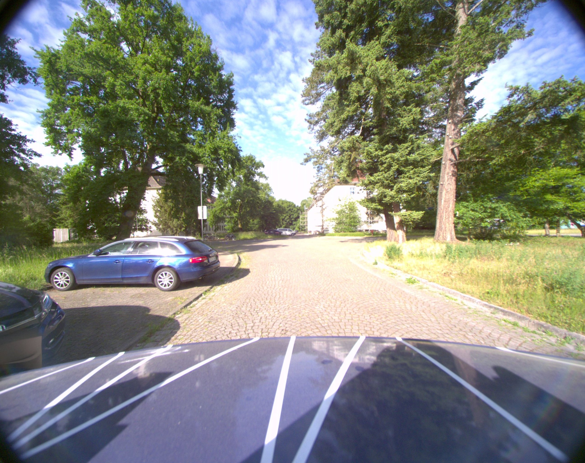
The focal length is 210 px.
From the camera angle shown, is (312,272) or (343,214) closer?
(312,272)

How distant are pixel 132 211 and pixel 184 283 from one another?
1914 cm

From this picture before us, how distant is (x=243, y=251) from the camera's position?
16323mm

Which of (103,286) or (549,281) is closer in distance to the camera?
(549,281)

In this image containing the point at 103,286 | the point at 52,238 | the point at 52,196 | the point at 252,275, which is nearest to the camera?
the point at 103,286

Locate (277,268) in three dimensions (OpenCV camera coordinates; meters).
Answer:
(-0.72, 1.52, 8.99)

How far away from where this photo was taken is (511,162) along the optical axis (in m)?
11.4

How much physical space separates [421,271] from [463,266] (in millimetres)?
1320

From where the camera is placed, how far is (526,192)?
1767cm

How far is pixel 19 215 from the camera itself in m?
16.5

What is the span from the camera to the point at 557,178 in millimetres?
15634

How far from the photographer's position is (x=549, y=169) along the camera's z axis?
17.9 meters

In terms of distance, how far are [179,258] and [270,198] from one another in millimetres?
75498

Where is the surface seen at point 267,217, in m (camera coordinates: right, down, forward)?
(-8.84, -5.65, 69.45)

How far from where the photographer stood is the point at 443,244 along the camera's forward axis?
12508 mm

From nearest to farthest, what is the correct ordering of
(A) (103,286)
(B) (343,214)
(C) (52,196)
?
(A) (103,286) < (B) (343,214) < (C) (52,196)

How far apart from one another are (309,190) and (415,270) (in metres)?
11.7

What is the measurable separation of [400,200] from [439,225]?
329 centimetres

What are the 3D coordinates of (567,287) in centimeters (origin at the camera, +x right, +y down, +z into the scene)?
(476, 93, 358)

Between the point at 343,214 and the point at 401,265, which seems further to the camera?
the point at 343,214

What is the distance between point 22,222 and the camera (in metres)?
18.1

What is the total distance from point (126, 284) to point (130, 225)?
778 inches

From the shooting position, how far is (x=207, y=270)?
234 inches
